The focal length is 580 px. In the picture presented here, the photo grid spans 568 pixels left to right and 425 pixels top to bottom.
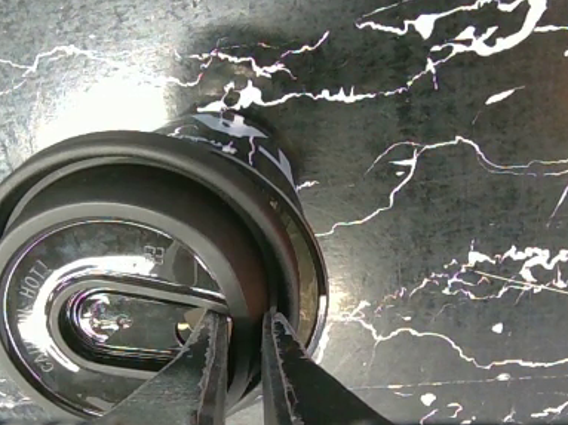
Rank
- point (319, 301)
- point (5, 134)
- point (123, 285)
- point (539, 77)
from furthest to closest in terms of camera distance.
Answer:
point (5, 134)
point (539, 77)
point (319, 301)
point (123, 285)

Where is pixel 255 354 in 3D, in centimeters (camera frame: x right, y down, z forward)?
(-0.7, 3.5, 14.0)

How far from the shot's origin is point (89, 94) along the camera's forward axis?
238 mm

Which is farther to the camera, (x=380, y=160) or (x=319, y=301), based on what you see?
(x=380, y=160)

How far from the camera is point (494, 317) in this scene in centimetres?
26.0

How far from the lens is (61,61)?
0.767 feet

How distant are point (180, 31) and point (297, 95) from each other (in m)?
0.052

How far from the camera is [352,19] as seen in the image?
22.1 cm

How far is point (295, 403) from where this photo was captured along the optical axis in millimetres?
88

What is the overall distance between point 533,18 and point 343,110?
0.243 ft

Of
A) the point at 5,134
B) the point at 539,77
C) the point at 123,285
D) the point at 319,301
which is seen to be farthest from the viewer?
the point at 5,134

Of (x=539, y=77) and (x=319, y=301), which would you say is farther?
(x=539, y=77)

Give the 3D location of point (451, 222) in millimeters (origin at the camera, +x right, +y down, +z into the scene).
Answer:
(69, 5, 246)

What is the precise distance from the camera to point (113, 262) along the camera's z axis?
5.29 inches

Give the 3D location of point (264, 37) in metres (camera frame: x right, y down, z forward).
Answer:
(-0.008, -0.066, 0.225)

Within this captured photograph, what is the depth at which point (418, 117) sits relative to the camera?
0.232m

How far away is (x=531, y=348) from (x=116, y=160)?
21.1 centimetres

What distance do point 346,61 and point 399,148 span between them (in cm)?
4.1

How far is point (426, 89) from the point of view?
0.228 meters

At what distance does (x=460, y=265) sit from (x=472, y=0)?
10.6 cm

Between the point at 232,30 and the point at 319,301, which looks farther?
the point at 232,30

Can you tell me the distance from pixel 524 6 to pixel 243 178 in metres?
0.138

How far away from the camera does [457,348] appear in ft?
0.877
